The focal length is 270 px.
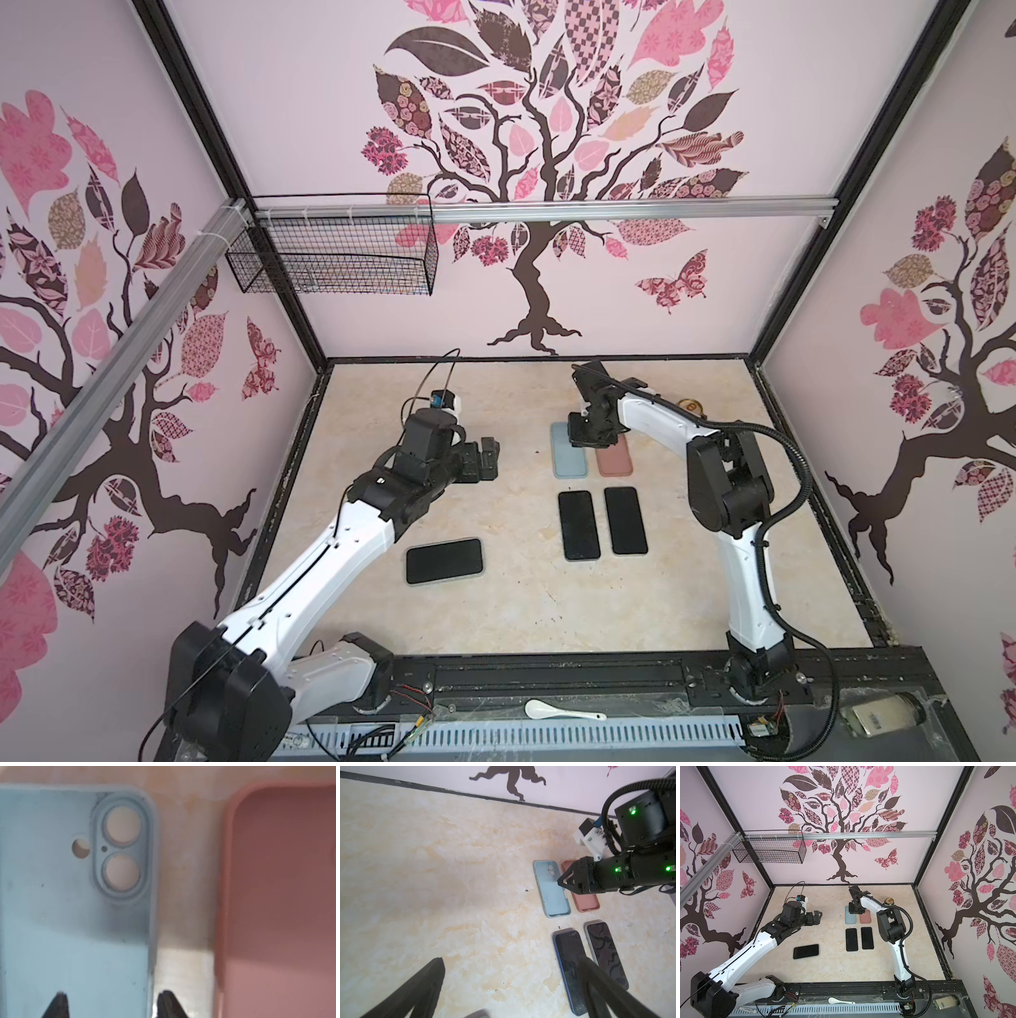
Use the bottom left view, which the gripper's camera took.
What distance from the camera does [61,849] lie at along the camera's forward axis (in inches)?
4.09

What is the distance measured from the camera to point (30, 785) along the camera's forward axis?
3.69 inches

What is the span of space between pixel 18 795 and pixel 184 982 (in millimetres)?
99

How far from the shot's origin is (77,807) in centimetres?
9.9

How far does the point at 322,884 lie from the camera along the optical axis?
10.9cm

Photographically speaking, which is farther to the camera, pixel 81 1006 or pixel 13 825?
pixel 81 1006

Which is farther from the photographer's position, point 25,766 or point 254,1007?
point 254,1007

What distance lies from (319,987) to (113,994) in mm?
79

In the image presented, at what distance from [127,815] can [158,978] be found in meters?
0.065

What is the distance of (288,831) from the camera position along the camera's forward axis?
0.339 feet

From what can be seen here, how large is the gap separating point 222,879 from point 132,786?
0.153 feet

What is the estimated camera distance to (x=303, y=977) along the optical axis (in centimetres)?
11.8

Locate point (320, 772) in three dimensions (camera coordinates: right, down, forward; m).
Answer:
(0.050, -0.038, 0.100)

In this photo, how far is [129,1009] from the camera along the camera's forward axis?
12.3cm

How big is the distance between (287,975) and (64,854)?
96 millimetres

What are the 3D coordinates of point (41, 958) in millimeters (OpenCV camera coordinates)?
(-57, 27, 117)

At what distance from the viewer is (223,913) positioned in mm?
110

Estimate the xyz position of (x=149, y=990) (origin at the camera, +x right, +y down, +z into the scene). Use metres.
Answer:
(-0.009, 0.038, 0.121)

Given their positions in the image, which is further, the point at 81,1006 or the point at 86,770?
the point at 81,1006

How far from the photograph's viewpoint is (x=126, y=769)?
98mm

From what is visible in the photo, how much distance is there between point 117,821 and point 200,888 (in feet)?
0.132
